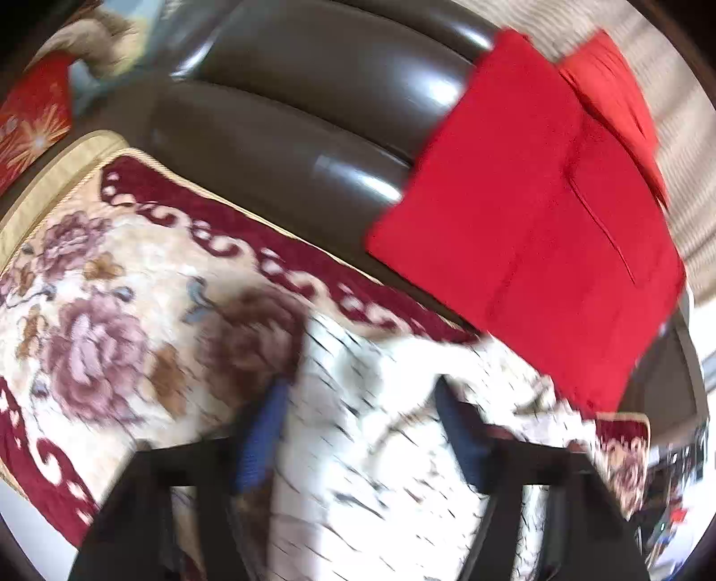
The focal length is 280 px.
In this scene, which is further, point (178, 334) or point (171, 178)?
point (171, 178)

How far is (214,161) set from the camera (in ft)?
1.14

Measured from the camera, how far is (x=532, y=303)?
0.43 m

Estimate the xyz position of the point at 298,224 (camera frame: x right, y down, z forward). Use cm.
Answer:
(-8.5, -12.0, 37.7)

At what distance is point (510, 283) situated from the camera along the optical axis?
1.368 ft

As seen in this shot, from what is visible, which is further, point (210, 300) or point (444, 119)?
point (444, 119)

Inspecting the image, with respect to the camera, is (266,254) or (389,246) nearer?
(266,254)

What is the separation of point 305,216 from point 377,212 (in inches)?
4.02

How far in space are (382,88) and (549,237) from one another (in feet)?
1.22

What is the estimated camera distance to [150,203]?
0.934 feet

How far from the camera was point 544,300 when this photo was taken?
423 mm

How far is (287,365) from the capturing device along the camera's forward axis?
0.854 feet

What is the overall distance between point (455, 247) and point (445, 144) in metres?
0.16

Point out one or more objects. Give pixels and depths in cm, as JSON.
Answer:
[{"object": "folded red cloth", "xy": [537, 224], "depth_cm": 37.8}]

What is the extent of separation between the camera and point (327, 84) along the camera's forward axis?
324mm

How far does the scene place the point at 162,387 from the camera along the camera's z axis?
0.644 ft

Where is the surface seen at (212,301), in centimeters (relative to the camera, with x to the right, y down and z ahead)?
(-15.3, -0.5, 26.3)

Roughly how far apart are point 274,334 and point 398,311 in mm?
164
